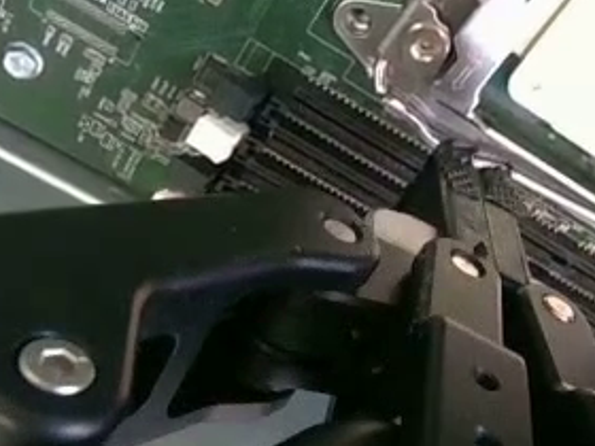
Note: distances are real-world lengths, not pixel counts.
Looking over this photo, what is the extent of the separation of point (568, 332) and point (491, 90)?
61 mm

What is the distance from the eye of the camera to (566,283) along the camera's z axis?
0.18m

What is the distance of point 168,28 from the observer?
0.559 ft

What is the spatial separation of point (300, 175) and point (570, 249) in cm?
6.1

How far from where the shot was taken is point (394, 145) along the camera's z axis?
0.567 feet

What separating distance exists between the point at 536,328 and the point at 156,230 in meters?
0.05

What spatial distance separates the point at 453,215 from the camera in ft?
0.44

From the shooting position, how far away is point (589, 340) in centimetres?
11.5

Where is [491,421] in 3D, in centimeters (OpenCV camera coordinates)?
(2.0, 2.0, 8.3)

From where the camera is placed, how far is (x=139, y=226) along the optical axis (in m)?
0.09

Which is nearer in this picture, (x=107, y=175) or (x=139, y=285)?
(x=139, y=285)

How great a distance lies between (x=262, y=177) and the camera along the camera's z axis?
18.1 cm

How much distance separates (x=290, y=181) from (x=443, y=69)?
4.2 centimetres

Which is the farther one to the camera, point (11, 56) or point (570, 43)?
point (11, 56)

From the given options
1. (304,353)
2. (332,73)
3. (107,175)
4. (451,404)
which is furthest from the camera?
(107,175)

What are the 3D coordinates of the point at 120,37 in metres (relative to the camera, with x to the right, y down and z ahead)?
(-0.035, -0.037, 0.174)

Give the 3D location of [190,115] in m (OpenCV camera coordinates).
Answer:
(-0.022, -0.022, 0.180)

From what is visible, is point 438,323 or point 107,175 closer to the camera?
point 438,323

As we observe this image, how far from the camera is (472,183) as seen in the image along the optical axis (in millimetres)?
146

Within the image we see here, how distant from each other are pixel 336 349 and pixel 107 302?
0.04 m

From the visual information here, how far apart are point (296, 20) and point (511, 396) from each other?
9.8cm

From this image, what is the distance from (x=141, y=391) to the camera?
94 mm

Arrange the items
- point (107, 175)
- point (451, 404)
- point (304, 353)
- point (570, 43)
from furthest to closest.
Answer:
1. point (107, 175)
2. point (570, 43)
3. point (304, 353)
4. point (451, 404)
